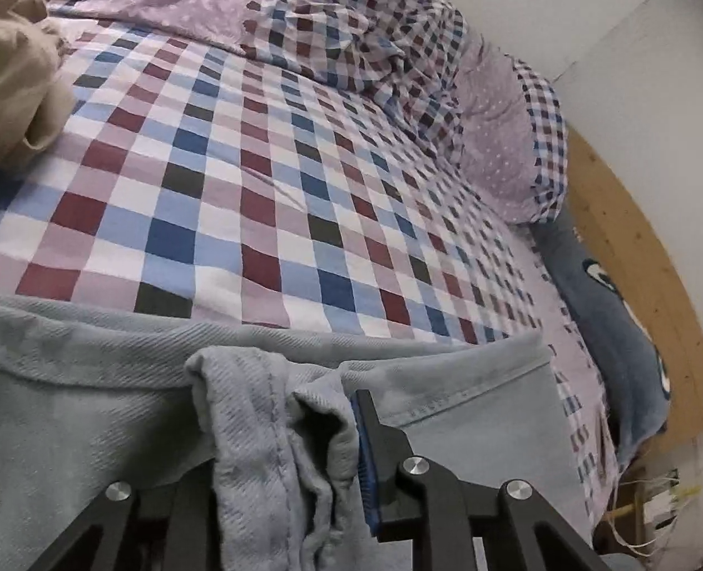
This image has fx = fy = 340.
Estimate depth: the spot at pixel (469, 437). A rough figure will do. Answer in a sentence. From the viewpoint of this photo, the spot at pixel (469, 437) is 0.16m away.
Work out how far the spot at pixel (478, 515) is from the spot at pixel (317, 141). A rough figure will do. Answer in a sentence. The distance separating the spot at pixel (478, 515) and the spot at pixel (317, 141) is roughly 0.31m.
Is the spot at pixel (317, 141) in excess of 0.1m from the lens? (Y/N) Y.
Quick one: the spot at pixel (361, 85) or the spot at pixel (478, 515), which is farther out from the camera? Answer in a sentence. Between the spot at pixel (478, 515) and the spot at pixel (361, 85), the greater distance from the camera belongs to the spot at pixel (361, 85).
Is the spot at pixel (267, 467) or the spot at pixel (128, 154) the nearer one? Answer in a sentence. Of the two, the spot at pixel (267, 467) and the spot at pixel (128, 154), the one nearest the camera is the spot at pixel (267, 467).
